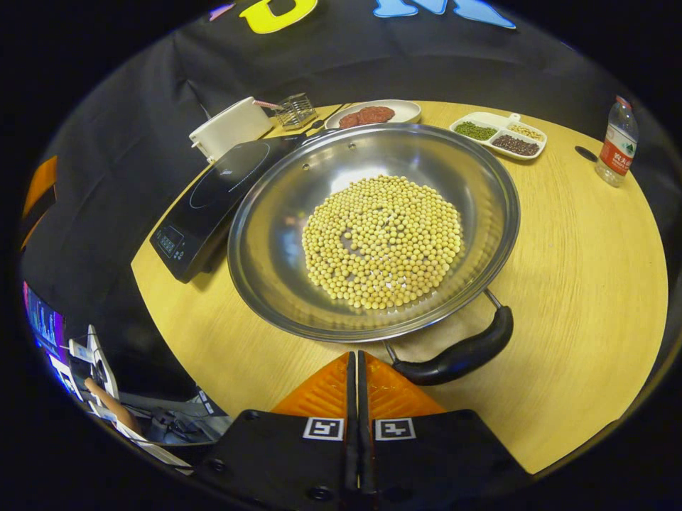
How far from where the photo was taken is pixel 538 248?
0.166 m

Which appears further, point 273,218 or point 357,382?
point 273,218

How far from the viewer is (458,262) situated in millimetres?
179

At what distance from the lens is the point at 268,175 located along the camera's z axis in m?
0.255

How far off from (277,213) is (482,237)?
0.220 meters

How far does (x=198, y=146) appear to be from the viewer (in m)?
0.457

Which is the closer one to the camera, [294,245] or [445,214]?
[445,214]

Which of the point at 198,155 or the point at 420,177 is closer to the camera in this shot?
the point at 420,177

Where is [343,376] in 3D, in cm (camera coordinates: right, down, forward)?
(0.0, 7.3, 10.6)

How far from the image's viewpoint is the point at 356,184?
27.4 cm

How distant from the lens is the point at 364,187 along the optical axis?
267 millimetres

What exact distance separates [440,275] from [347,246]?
9.9 cm

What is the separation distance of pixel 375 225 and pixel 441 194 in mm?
84

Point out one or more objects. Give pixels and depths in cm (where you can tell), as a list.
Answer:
- black induction cooktop (207, 206): 32.6 cm
- table (576, 284)
- wire basket (295, 110)
- steel pot (271, 241): 24.2 cm
- bottle (615, 142)
- white toaster (228, 128): 47.6 cm

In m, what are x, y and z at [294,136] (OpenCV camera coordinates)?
(-0.090, -0.249, 0.362)

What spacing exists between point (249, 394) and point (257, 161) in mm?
394

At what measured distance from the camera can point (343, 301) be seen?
20.3 cm

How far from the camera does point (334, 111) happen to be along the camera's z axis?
1.715 ft
